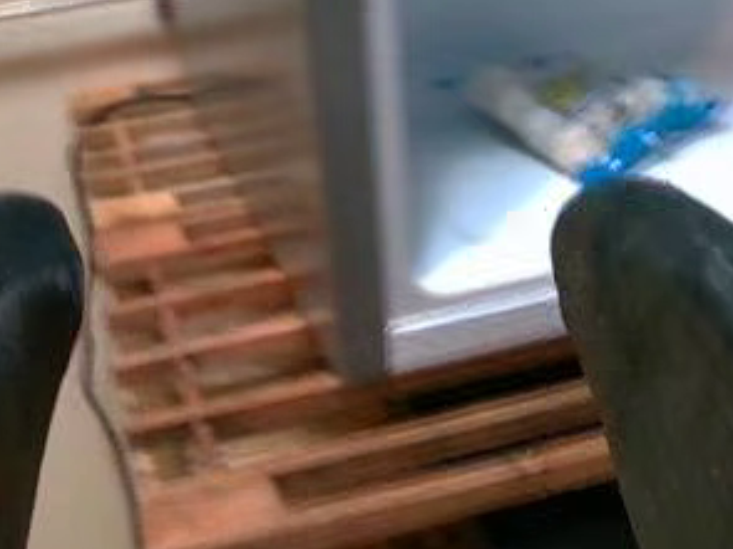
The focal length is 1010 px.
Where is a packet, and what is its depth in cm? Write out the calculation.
Location: (592, 115)
Edges: (470, 105), (691, 140)
Span in pixels = sqrt((691 - 470)^2 + (140 - 105)^2) = 224 px
Physical span ≈ 11.4 cm
Distance = focal length * physical span / span in pixels = 1010 * 11.4 / 224 = 51.4 cm
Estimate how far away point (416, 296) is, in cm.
42.7
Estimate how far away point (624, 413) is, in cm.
9.0
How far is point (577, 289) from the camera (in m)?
0.101
